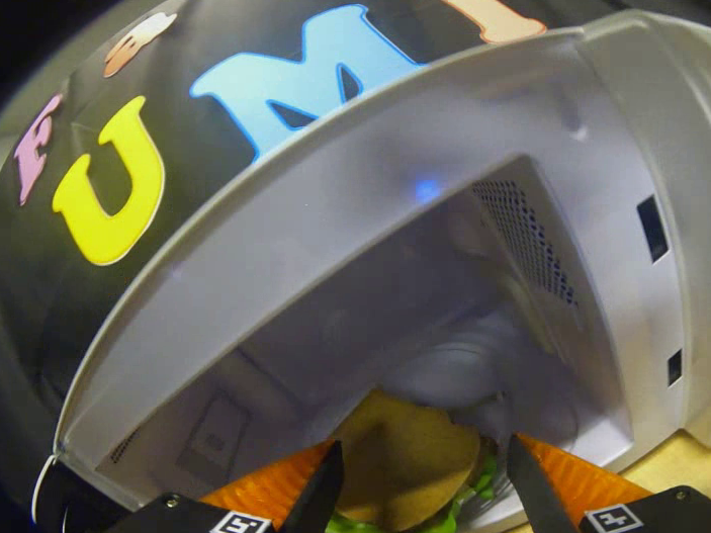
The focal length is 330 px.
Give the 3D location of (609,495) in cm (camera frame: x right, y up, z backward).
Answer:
(7.4, -7.8, -5.4)

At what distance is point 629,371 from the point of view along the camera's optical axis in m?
0.09

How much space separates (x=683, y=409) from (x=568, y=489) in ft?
0.35

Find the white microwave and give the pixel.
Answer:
(658, 190)

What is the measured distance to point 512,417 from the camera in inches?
6.27

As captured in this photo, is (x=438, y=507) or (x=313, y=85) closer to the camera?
(x=438, y=507)

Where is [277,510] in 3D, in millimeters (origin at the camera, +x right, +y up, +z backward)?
(-30, -83, -74)

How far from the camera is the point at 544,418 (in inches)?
5.78

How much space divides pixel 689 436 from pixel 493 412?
0.14 m

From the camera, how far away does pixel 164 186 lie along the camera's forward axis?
529mm

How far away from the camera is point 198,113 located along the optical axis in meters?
0.50

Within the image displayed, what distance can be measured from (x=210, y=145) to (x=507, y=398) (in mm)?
602

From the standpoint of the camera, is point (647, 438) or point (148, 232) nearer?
point (647, 438)

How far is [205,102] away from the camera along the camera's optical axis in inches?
19.47

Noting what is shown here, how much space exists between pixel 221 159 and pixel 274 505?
575mm

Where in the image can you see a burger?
(406, 458)

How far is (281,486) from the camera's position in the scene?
0.09 metres

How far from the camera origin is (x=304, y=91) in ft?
1.59

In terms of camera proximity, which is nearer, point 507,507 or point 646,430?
point 646,430
